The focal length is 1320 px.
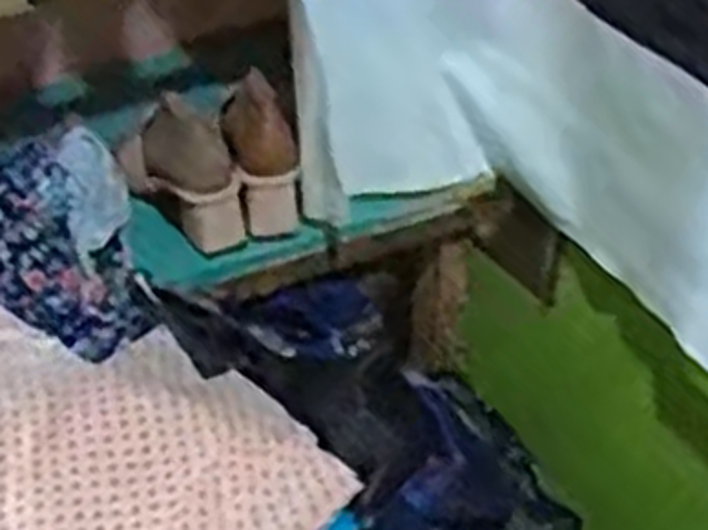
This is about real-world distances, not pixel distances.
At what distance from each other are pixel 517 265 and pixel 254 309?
0.257 metres

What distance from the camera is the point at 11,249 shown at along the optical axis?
102.0cm

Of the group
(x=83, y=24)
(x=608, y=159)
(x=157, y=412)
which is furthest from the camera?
(x=83, y=24)

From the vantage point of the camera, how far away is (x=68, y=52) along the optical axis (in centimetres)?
141.6

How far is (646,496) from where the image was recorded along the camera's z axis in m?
1.249

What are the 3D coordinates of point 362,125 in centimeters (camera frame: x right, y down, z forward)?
(0.6, -12.4, 120.2)

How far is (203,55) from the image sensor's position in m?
1.479

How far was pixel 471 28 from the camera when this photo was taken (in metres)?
1.187

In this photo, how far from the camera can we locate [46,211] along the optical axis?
1.045m

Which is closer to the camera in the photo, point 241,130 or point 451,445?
point 451,445

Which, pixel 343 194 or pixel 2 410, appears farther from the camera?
pixel 343 194

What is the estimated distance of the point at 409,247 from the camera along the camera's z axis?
1.276 meters

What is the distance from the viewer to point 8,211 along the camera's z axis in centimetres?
102.2

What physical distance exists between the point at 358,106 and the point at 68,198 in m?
0.281

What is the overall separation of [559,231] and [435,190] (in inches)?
4.68

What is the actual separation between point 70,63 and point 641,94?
25.64 inches

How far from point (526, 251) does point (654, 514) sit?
10.70 inches

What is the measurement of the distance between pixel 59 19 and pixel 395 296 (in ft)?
1.468

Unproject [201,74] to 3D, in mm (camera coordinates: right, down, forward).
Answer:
(-172, -214, 1496)

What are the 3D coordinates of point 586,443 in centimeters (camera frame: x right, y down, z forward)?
(21.7, 16.8, 126.1)

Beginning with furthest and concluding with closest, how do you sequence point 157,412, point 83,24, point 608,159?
point 83,24 → point 608,159 → point 157,412

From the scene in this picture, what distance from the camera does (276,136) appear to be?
116.2 cm

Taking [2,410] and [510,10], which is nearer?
[2,410]
